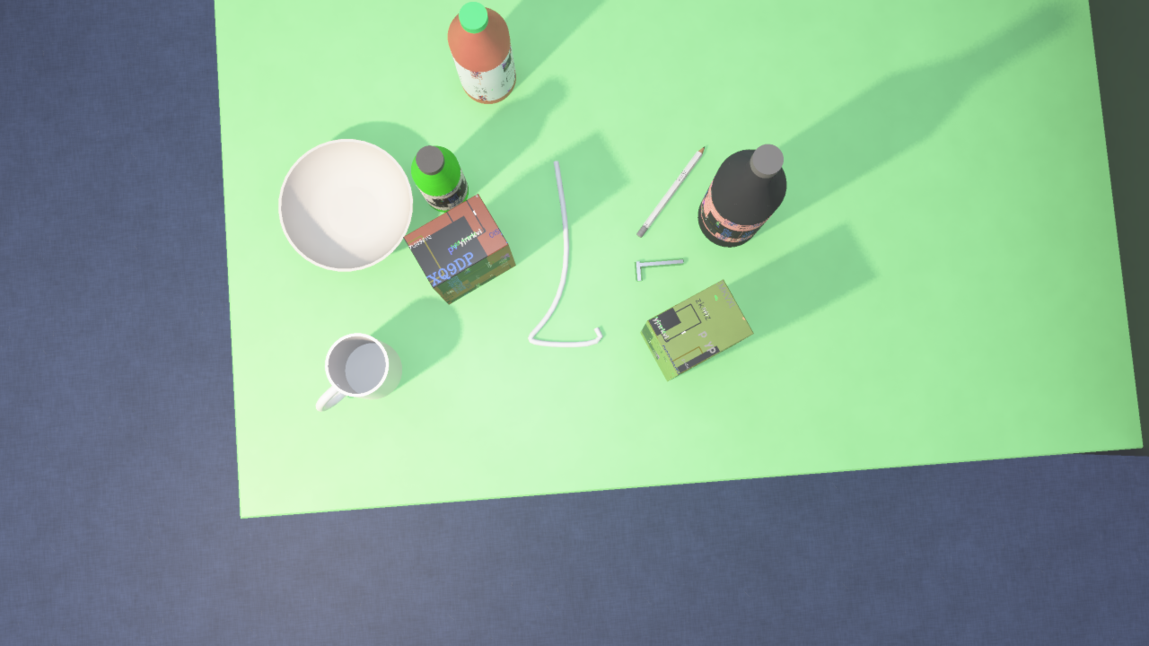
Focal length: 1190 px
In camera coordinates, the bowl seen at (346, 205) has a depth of 1.4 meters.
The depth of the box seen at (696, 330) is 1.3 meters.
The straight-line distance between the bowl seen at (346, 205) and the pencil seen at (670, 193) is 0.4 meters.
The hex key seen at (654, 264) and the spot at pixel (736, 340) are 0.2 meters apart.
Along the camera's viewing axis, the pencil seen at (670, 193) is 1.4 meters out.
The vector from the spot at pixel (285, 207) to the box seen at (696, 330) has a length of 0.5 meters.
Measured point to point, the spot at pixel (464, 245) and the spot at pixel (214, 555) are 1.3 meters apart.
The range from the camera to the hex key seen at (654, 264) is 1.4 meters.
